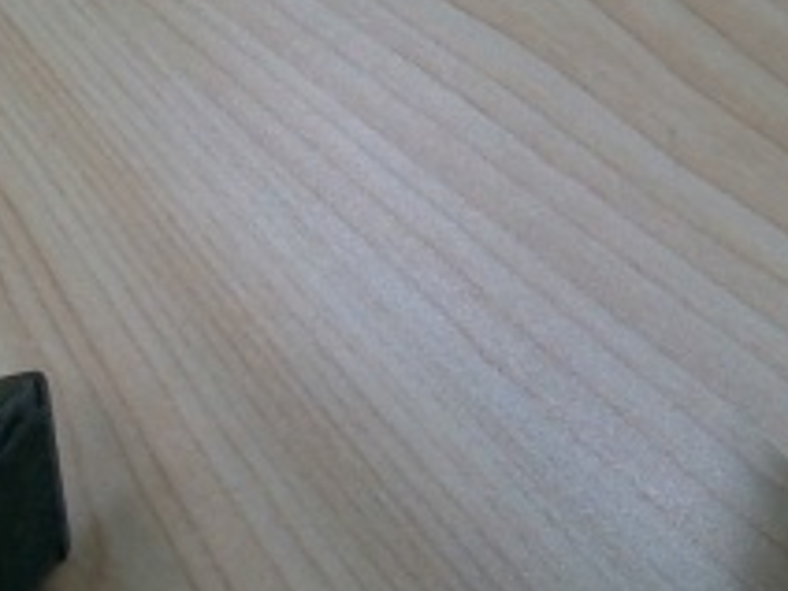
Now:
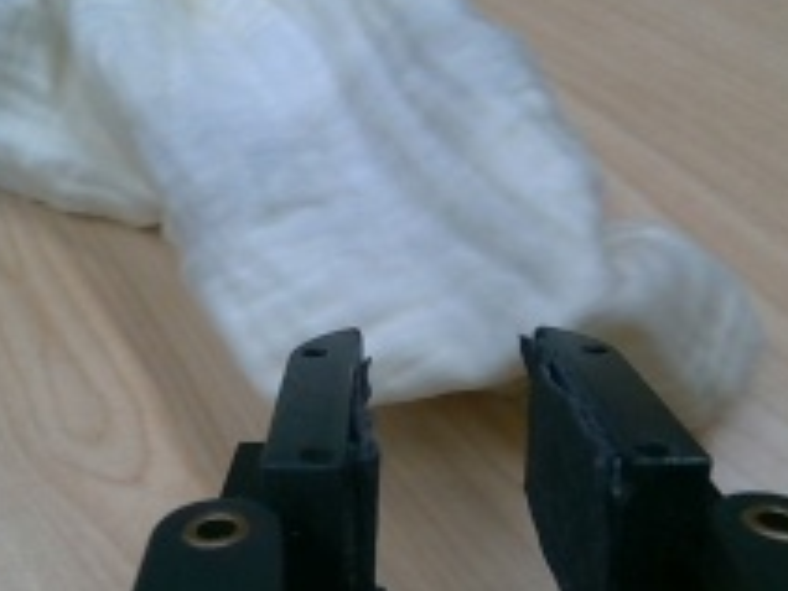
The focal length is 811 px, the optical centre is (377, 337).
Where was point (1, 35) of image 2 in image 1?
out of view
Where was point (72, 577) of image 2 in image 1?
out of view
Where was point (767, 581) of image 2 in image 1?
on the gripper
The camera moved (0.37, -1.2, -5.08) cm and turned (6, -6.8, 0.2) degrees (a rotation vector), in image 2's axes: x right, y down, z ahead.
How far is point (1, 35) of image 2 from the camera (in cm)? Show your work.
Same point in image 1: out of view, so can't triangulate
Estimated depth ~ 20.2 cm
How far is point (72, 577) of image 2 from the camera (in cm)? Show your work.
Same point in image 1: out of view, so can't triangulate
Estimated depth ~ 15.0 cm
